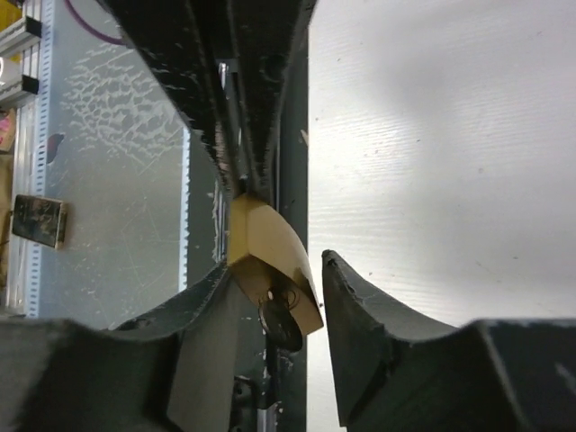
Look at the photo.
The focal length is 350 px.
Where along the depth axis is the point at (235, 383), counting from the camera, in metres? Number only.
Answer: 0.360
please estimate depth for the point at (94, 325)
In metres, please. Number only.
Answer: 0.508
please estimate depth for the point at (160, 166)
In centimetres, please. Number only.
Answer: 45.2
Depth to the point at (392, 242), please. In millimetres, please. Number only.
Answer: 302
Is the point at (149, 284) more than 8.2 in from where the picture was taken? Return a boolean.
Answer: true
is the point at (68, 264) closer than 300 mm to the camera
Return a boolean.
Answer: false
